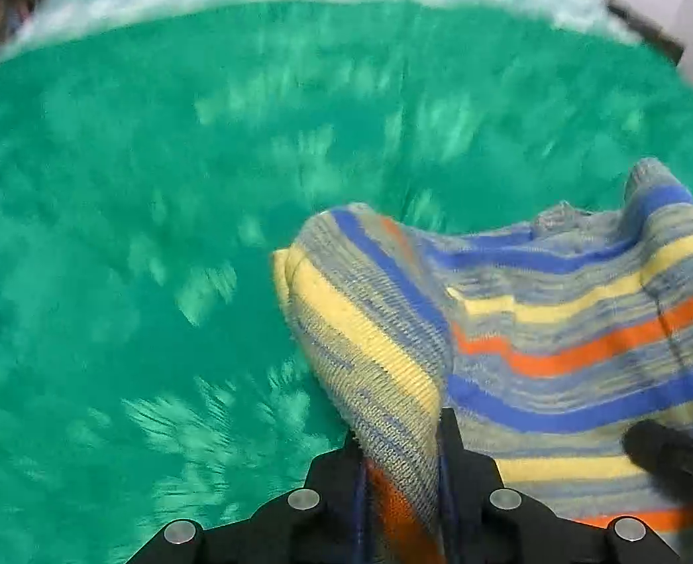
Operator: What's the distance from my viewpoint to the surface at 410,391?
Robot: 10.8 centimetres, roughly.
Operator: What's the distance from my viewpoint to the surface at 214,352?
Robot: 21.3 centimetres, roughly.
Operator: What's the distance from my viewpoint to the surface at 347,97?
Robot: 38.3 centimetres, roughly.
